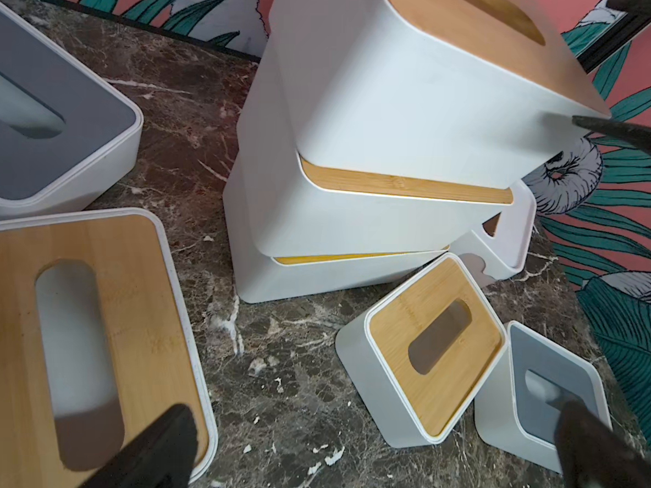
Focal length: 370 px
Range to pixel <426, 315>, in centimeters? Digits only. 38.2
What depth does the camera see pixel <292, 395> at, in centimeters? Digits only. 35.0
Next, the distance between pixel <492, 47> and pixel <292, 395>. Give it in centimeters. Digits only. 30.4
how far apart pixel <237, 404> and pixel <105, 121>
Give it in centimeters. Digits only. 24.0
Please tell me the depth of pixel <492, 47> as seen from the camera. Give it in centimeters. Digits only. 16.9
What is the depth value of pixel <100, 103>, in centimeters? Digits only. 31.8
